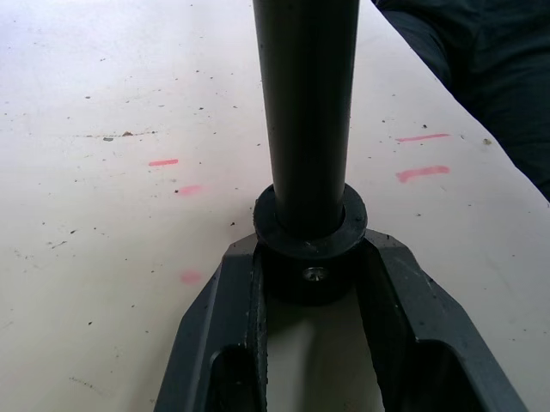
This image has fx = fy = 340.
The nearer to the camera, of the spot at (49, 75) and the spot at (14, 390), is the spot at (14, 390).
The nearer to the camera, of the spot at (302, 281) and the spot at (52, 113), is the spot at (302, 281).
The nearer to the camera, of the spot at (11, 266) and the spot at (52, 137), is the spot at (11, 266).
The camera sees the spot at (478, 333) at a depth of 6.0cm.
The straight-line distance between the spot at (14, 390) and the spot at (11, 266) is 4.0cm.
